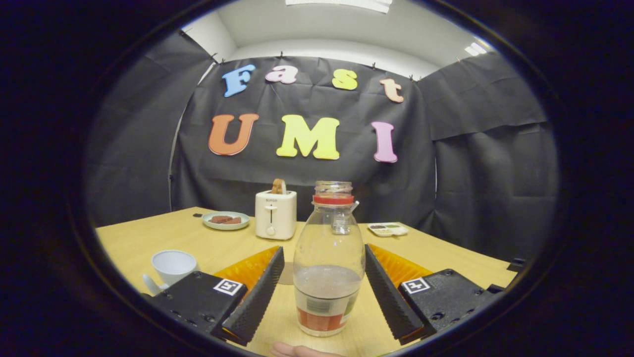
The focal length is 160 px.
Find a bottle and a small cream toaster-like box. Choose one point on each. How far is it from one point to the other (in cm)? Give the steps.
Bottle: at (329, 261), depth ≈ 9.9 cm
Small cream toaster-like box: at (276, 205), depth ≈ 43.6 cm
Gap across the image ≈ 13.1 cm
Depth gap = 43.6 - 9.9 = 33.7 cm
Straight-line distance = √(gap across the image² + depth gap²) = √(13.1² + 33.7²) = 36.2 cm
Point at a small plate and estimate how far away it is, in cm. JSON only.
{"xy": [225, 227], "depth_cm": 43.0}
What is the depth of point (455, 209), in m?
0.787
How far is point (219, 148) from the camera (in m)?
0.780
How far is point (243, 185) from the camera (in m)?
0.782
